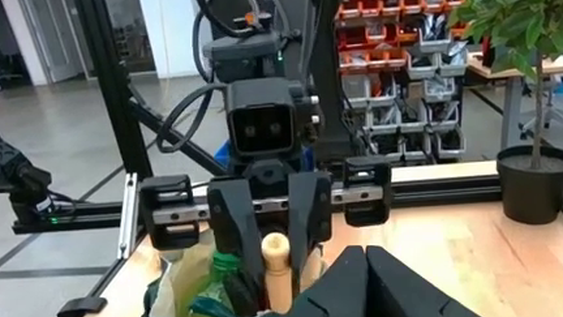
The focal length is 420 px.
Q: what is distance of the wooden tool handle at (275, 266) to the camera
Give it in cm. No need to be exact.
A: 25
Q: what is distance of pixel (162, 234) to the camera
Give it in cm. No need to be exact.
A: 33
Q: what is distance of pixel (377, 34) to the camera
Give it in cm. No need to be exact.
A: 239
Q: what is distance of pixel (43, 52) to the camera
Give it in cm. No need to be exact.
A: 603
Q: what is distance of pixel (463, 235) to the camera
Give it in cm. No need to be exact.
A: 63
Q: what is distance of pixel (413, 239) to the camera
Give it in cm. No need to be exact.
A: 64
